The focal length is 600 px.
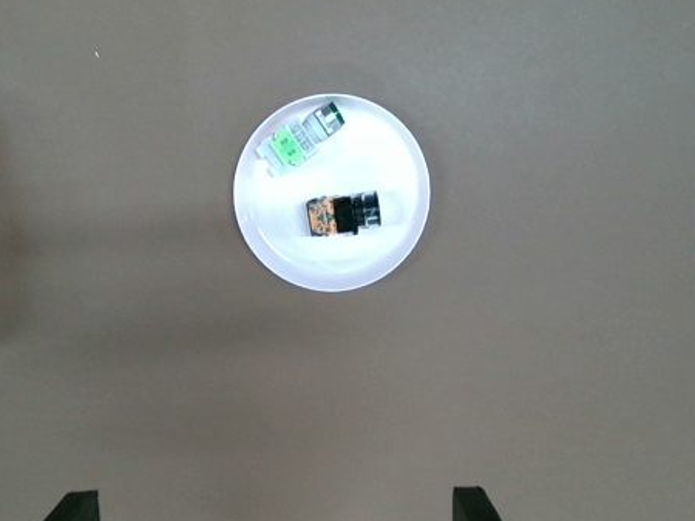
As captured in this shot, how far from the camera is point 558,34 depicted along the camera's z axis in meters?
0.56

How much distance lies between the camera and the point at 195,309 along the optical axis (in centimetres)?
60.1

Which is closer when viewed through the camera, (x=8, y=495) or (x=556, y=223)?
(x=556, y=223)

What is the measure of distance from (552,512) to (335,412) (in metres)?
0.26

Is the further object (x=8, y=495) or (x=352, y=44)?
(x=8, y=495)

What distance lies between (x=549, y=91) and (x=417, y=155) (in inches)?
5.26

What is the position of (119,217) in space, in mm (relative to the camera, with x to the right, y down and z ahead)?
(-226, -43, 582)

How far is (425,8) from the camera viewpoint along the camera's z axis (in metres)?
0.55

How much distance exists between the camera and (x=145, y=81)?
55.9 centimetres

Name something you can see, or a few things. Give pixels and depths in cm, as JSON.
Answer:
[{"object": "plate", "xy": [351, 257], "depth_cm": 59.0}, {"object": "green switch", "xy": [300, 138], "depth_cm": 54.3}, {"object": "orange switch", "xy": [342, 215], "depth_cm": 55.9}]

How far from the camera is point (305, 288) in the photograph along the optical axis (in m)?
0.60

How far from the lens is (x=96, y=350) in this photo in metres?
0.61

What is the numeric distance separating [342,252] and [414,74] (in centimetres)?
17.9

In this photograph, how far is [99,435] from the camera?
24.62 inches

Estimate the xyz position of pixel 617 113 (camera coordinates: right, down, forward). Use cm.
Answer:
(24.9, -13.6, 57.1)

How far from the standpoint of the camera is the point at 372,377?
2.024ft

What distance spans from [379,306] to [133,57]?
33.5 centimetres

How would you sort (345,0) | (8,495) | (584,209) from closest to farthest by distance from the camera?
1. (345,0)
2. (584,209)
3. (8,495)
